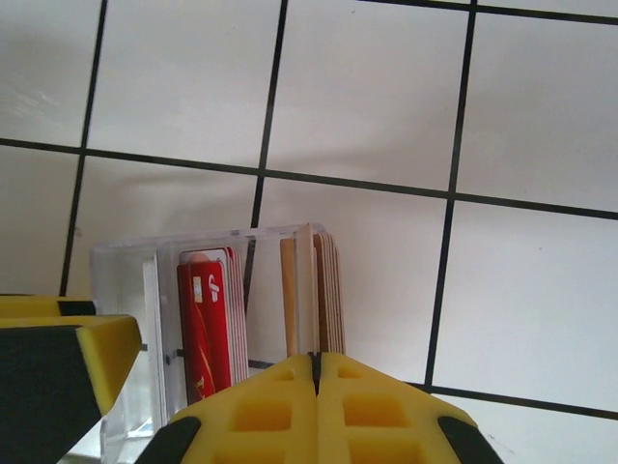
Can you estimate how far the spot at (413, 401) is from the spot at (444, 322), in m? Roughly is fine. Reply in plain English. Roughly 0.14 meters in a straight line.
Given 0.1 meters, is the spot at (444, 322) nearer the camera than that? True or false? false
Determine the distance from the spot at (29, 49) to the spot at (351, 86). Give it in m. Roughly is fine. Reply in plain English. I get 0.18 meters.
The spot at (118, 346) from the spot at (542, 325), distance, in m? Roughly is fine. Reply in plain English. Roughly 0.20 meters in a straight line.
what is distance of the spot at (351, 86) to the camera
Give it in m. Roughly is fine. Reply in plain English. Looks like 0.20 meters.
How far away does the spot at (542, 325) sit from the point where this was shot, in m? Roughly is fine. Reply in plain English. Somewhere near 0.19 meters.
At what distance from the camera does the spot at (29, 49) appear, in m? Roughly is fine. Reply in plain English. I'd estimate 0.21 meters.
